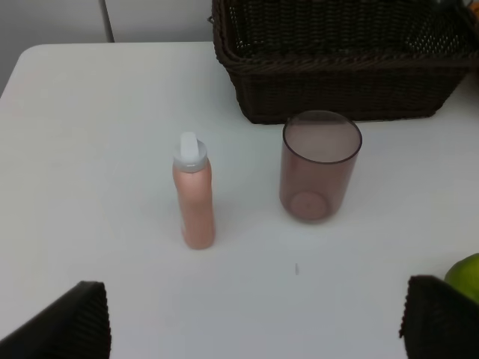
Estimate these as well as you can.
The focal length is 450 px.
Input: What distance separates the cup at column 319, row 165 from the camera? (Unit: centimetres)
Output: about 38.2 cm
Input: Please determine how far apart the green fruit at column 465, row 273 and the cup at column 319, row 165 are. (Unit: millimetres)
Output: about 142 mm
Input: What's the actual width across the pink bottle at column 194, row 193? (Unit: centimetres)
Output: about 2.9 cm
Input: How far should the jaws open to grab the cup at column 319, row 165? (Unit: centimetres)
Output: about 6.5 cm
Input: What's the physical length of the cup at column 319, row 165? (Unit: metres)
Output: about 0.109 m
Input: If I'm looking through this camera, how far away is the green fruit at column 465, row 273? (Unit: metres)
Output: about 0.365 m
